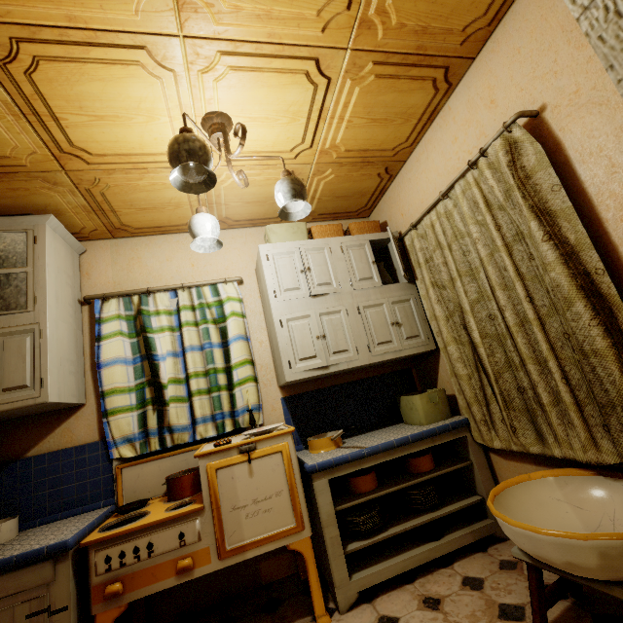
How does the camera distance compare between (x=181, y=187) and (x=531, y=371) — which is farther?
(x=531, y=371)

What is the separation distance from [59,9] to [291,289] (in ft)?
5.97

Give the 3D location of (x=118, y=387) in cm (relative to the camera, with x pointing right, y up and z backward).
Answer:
(-147, -58, -237)

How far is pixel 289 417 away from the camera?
8.66 ft

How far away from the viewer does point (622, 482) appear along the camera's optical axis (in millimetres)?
1462

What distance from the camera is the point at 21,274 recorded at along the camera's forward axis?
206cm

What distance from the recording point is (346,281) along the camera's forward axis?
2.60m

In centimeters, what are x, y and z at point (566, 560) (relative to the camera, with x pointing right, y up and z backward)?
(93, -90, -113)

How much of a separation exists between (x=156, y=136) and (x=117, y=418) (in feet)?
6.42

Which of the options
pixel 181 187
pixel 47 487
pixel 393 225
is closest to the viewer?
pixel 181 187

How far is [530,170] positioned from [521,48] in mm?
677

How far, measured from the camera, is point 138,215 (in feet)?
8.36

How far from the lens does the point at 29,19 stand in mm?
1263

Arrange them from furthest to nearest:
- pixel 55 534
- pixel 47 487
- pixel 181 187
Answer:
pixel 47 487
pixel 55 534
pixel 181 187

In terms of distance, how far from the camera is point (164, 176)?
7.27 feet

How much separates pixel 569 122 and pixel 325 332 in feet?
5.92

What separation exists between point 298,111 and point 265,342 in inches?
69.8

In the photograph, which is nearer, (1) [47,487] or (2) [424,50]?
(2) [424,50]

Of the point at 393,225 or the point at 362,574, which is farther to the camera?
the point at 393,225

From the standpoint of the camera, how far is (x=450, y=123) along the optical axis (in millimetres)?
2143

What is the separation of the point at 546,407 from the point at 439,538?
1143 millimetres

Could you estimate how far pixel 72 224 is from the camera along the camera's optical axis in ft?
8.11

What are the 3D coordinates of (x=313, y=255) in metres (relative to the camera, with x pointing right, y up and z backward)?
(0.02, 0.46, -2.57)
